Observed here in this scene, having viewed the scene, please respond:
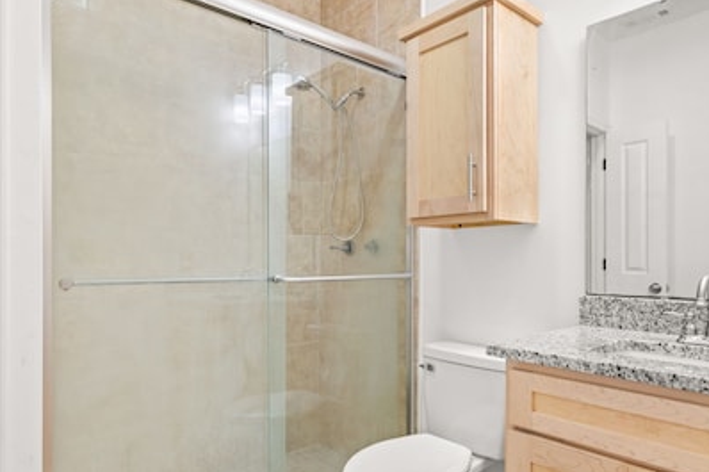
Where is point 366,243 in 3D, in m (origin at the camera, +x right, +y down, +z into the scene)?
(0.05, 0.03, 2.13)

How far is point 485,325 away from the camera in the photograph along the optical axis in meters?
1.95

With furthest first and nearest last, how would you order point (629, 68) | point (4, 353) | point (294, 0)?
point (294, 0), point (629, 68), point (4, 353)

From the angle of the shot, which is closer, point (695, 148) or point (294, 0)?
point (695, 148)

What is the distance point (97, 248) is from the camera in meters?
1.47

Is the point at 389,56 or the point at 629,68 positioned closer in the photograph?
the point at 629,68

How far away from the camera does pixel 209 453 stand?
5.43ft

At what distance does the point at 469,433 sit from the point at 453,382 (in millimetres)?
186

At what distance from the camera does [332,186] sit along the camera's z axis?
6.64 feet

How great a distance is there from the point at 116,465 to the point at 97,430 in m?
0.13

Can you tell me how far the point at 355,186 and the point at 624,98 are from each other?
3.35ft

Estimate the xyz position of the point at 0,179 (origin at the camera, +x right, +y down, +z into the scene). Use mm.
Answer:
(-845, -133, 1258)

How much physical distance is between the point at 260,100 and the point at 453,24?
2.32 ft

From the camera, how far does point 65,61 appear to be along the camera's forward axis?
4.70 feet

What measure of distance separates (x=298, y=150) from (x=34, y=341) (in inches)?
40.8

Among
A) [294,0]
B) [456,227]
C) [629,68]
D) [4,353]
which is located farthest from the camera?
[294,0]

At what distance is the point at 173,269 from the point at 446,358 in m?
1.01

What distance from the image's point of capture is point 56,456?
1.36 meters

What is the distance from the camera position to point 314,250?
1.95m

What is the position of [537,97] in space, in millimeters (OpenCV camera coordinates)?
(655, -493, 1805)

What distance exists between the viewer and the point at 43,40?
4.52 ft

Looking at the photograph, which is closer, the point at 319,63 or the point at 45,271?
the point at 45,271

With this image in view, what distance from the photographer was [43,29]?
4.51 feet
